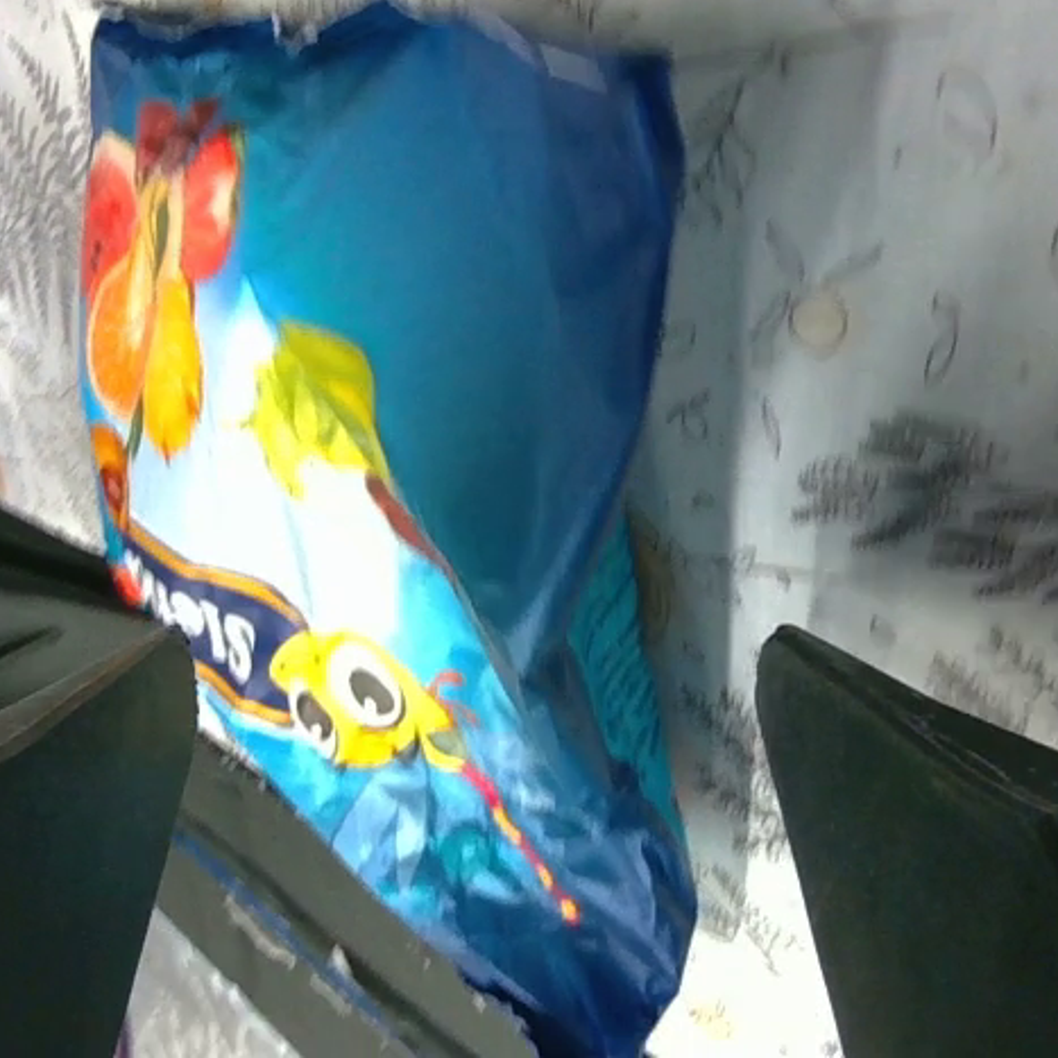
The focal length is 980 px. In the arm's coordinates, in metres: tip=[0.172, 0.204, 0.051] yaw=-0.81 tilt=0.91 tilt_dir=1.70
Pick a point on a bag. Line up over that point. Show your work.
Bag: at (374, 254)
Where the gripper would land: (521, 624)
Error right in the image ≈ -0.025 m
Error up in the image ≈ 0.055 m
Image right, in the arm's axes = (cos(yaw), sin(yaw)) = (cos(-0.81), sin(-0.81)) = (0.689, -0.724)
Image up, in the arm's axes = (-sin(yaw), cos(yaw)) = (0.724, 0.689)
Move = error right × image right + error up × image up = -0.025 × (0.689, -0.724) + 0.055 × (0.724, 0.689) = (0.023, 0.056) m
Goal = tip + move = (0.172, 0.204) + (0.023, 0.056) = (0.195, 0.260) m
Distance to move = √(0.023² + 0.056²) = 0.061 m
Lined up before moving (within 0.02 m)? 0.061 ≥ 0.02, so no
